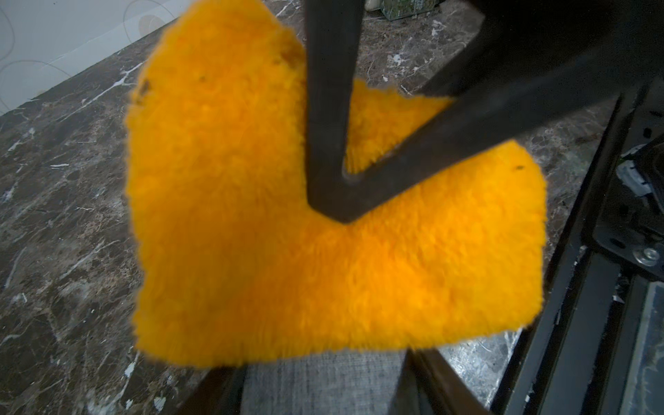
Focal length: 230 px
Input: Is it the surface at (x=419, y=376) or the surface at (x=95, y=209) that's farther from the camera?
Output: the surface at (x=95, y=209)
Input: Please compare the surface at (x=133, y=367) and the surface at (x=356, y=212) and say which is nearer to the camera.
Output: the surface at (x=356, y=212)
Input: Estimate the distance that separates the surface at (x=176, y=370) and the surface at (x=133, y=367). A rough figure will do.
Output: roughly 0.04 meters
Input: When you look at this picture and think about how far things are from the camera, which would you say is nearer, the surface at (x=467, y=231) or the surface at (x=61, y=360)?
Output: the surface at (x=467, y=231)
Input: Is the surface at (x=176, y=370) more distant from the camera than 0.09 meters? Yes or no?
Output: yes
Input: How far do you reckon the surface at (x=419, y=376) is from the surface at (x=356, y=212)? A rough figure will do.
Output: roughly 0.06 meters
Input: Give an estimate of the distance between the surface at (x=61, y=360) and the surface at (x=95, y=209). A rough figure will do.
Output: roughly 0.15 meters
